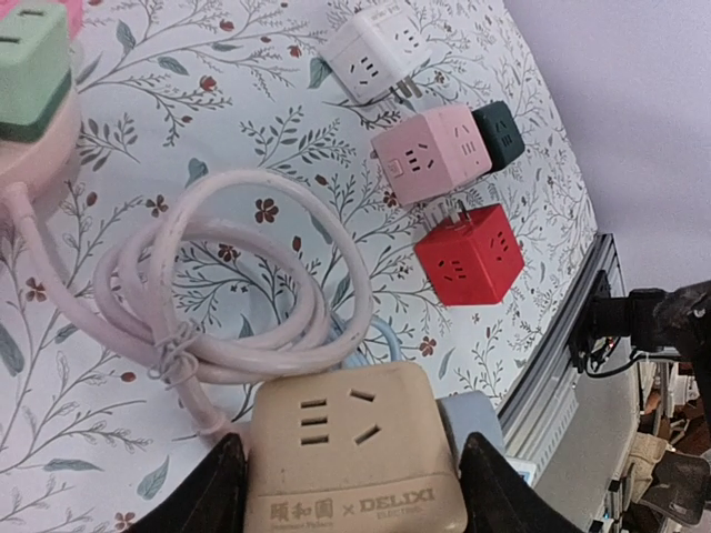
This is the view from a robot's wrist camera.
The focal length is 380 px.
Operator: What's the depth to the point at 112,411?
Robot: 167mm.
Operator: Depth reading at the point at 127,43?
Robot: I'd say 183mm.
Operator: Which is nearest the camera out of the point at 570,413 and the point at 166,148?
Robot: The point at 166,148, I think.
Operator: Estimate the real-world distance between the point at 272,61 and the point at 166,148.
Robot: That's roughly 104mm.
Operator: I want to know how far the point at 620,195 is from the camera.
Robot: Maybe 578mm.
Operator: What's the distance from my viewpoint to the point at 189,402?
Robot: I'd estimate 91mm.
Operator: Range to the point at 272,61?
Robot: Estimated at 243mm.
